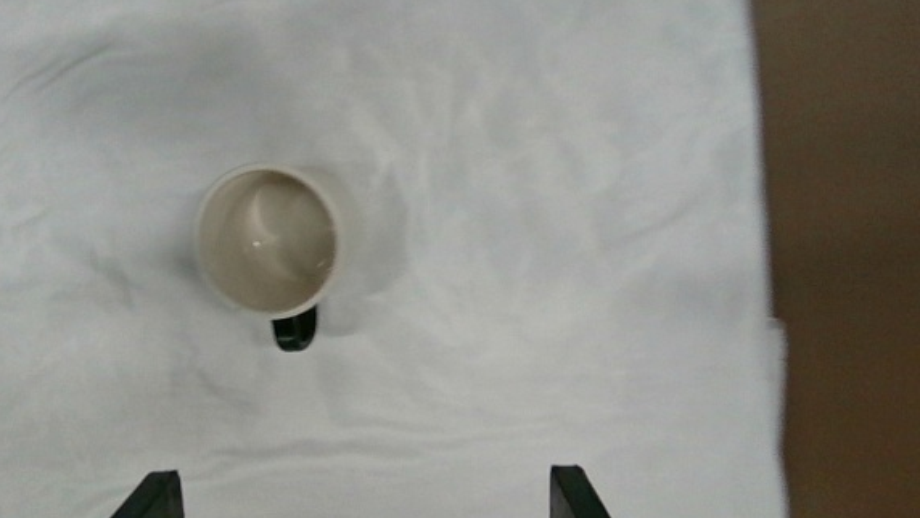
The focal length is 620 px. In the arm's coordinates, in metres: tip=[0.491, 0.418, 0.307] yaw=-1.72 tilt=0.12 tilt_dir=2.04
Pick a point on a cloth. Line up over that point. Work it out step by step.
Cloth: pixel (507, 50)
Where the gripper would land: (430, 261)
Error right in the picture ≈ 0.053 m
Error up in the picture ≈ 0.145 m
Picture right, in the arm's axes = (cos(yaw), sin(yaw)) = (cos(-1.72), sin(-1.72)) = (-0.149, -0.989)
Picture up, in the arm's axes = (-sin(yaw), cos(yaw)) = (0.989, -0.149)
Move = error right × picture right + error up × picture up = 0.053 × (-0.149, -0.989) + 0.145 × (0.989, -0.149) = (0.136, -0.074) m
New position = tip + move = (0.491, 0.418) + (0.136, -0.074) = (0.627, 0.344) m
Distance to move = √(0.136² + (-0.074)²) = 0.155 m
Lined up to begin with (within 0.02 m)? 0.155 ≥ 0.02, so no
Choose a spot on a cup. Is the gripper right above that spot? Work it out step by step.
Cup: pixel (271, 227)
Where the gripper would land: (430, 261)
Error right in the picture ≈ -0.116 m
Error up in the picture ≈ 0.025 m
Picture right, in the arm's axes = (cos(yaw), sin(yaw)) = (cos(-1.72), sin(-1.72)) = (-0.149, -0.989)
Picture up, in the arm's axes = (-sin(yaw), cos(yaw)) = (0.989, -0.149)
Move = error right × picture right + error up × picture up = -0.116 × (-0.149, -0.989) + 0.025 × (0.989, -0.149) = (0.042, 0.111) m
New position = tip + move = (0.491, 0.418) + (0.042, 0.111) = (0.533, 0.529) m
Distance to move = √(0.042² + 0.111²) = 0.119 m
Lined up (within 0.02 m)? 0.119 ≥ 0.02, so no
